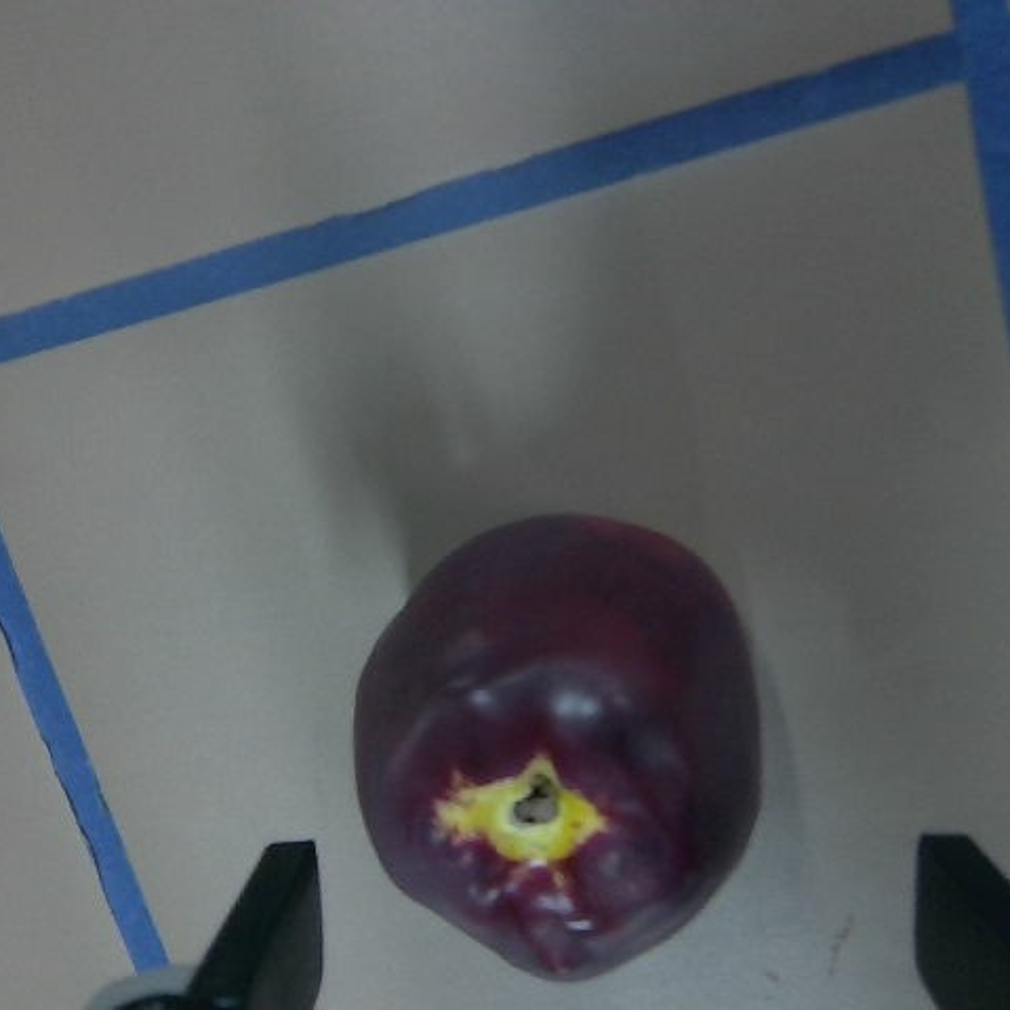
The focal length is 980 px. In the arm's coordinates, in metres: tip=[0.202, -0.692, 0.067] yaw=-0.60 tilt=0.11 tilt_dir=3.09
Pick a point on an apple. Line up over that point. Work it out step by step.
Apple: at (564, 750)
Going straight down, the gripper lands at: (611, 855)
Offset right in the image ≈ -0.007 m
Offset up in the image ≈ 0.018 m
Image right, in the arm's axes = (cos(yaw), sin(yaw)) = (cos(-0.60), sin(-0.60)) = (0.825, -0.565)
Image up, in the arm's axes = (-sin(yaw), cos(yaw)) = (0.565, 0.825)
Move = offset right · image right + offset up · image up = -0.007 · (0.825, -0.565) + 0.018 · (0.565, 0.825) = (0.004, 0.019) m
New position = tip + move = (0.202, -0.692) + (0.004, 0.019) = (0.206, -0.673) m
Length of the move = √(0.004² + 0.019²) = 0.019 m
Lined up to begin with (within 0.02 m)? 0.019 < 0.02, so yes
